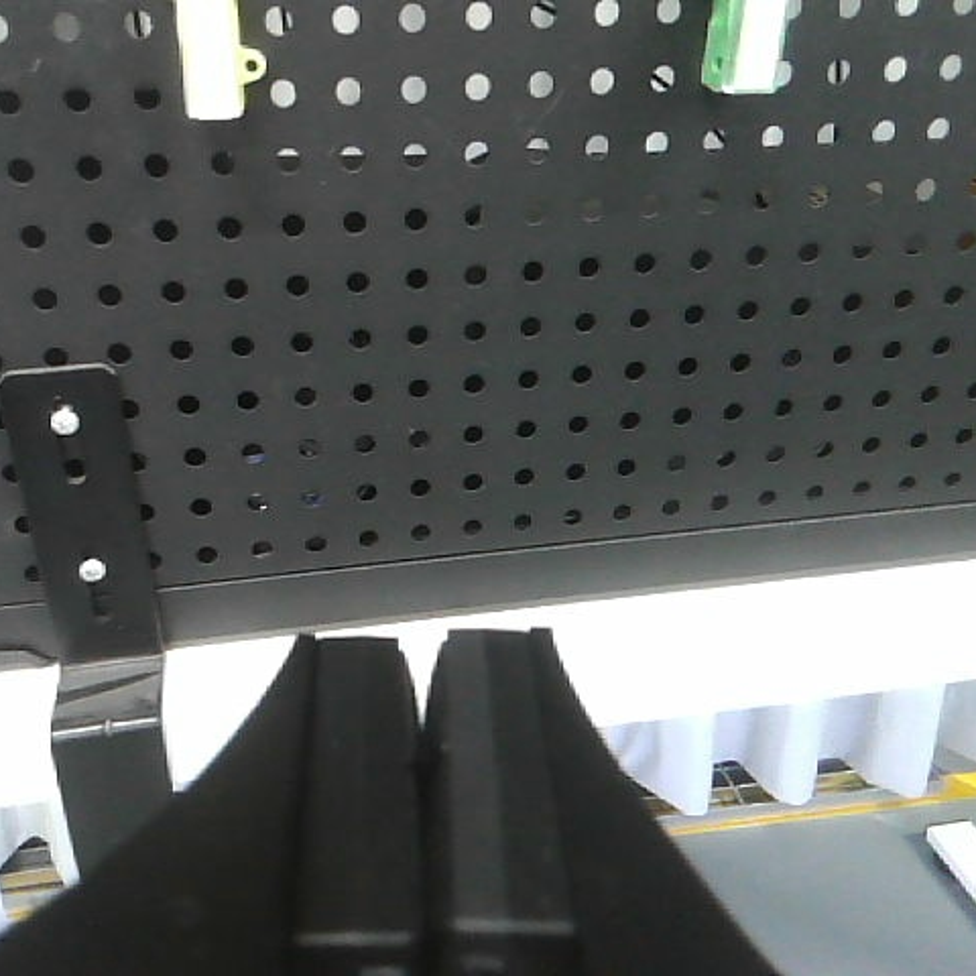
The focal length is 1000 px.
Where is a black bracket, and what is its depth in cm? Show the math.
Position in the image: (84, 511)
Edge pixels: (29, 525), (141, 502)
Size in the image = √((141 − 29)² + (525 − 502)²) = 114 px
Actual size ≈ 3.1 cm
Depth = focal length × actual size ÷ size in the image = 1000 × 3.1 ÷ 114 = 27.2 cm
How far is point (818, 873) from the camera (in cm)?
126.0
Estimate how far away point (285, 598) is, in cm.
30.7
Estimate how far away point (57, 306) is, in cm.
25.8
